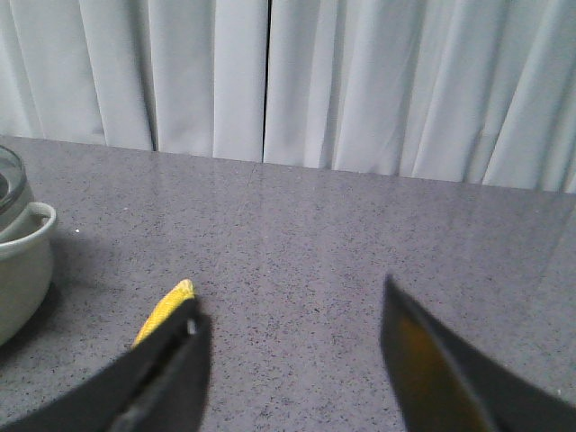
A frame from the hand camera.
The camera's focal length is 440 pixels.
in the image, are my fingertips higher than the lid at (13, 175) no
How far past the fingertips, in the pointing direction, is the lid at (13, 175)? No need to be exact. around 12 inches
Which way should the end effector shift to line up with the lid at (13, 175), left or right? left
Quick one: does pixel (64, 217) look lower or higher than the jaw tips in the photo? higher
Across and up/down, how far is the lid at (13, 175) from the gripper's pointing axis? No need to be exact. left by 10 inches, down by 2 inches
